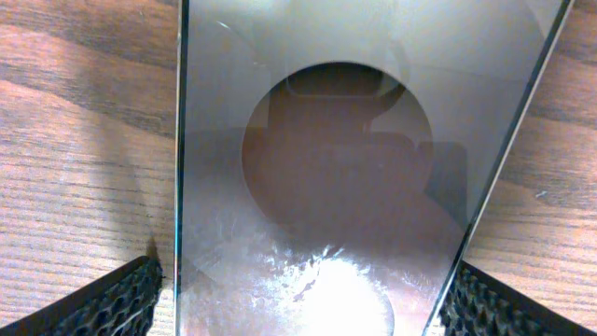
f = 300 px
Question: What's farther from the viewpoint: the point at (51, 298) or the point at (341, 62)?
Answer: the point at (51, 298)

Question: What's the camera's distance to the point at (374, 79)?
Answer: 0.072 m

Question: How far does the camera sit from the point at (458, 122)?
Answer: 0.076 m

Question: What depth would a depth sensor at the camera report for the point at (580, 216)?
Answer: 0.087 m

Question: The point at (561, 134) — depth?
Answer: 0.078 m

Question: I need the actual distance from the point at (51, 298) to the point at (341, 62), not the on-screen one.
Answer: 0.119 m

